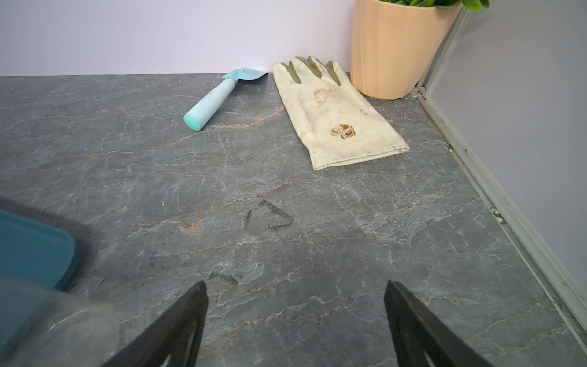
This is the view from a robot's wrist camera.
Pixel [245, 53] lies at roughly 0.367 m from the camera.
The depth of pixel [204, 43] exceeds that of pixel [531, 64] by 0.115 m.
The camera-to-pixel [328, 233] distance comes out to 0.203 m.
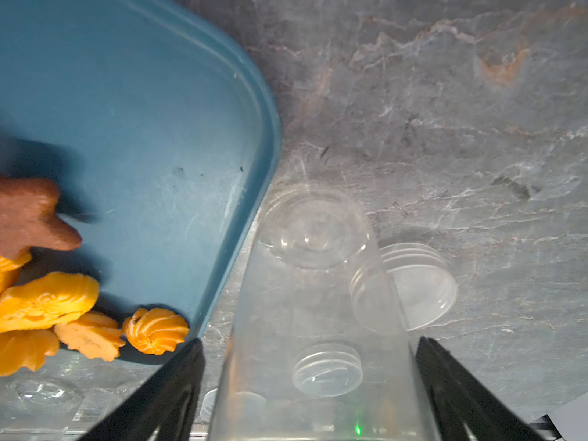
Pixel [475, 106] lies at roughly 0.100 m from the camera.
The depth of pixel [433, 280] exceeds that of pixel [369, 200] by 0.036 m.
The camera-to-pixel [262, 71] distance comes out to 0.096 m.
